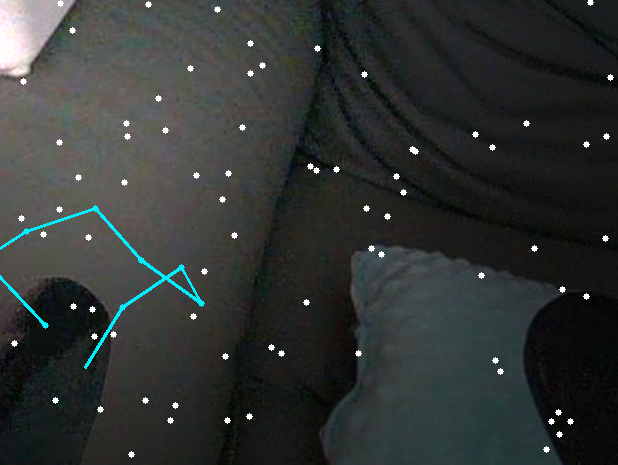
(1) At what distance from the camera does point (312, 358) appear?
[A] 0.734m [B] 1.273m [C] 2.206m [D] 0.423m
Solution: D
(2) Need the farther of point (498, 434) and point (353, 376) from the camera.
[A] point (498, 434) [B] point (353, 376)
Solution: B
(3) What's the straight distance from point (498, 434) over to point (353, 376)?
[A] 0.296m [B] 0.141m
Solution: B
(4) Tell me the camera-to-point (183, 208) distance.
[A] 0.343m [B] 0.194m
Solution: A
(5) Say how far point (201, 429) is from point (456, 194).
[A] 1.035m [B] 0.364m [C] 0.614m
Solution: B
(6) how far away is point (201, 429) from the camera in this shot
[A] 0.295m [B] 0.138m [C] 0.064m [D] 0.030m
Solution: A
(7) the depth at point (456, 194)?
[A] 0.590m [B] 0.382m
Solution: A
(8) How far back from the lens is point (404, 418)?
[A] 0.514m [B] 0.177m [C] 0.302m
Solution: C
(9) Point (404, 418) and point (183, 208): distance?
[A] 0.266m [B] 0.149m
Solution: B
